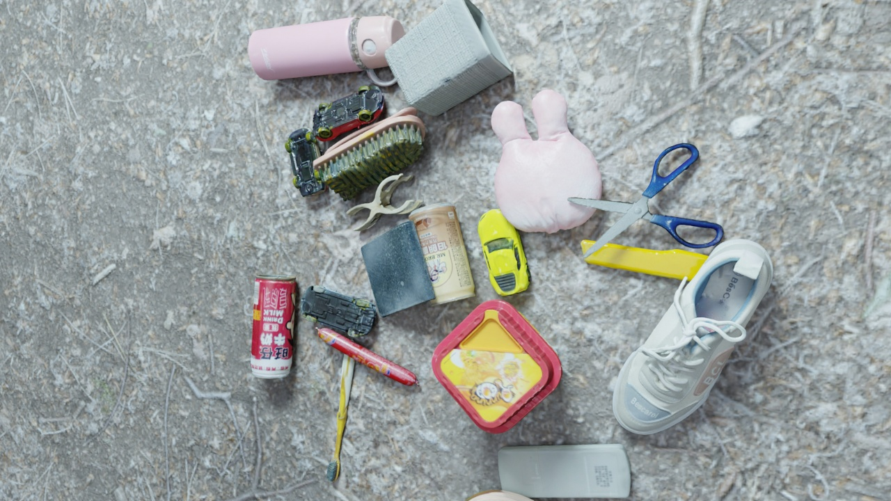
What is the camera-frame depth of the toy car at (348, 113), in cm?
81.9
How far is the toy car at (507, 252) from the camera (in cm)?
75.6
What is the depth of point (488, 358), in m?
0.649
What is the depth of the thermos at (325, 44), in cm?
81.9
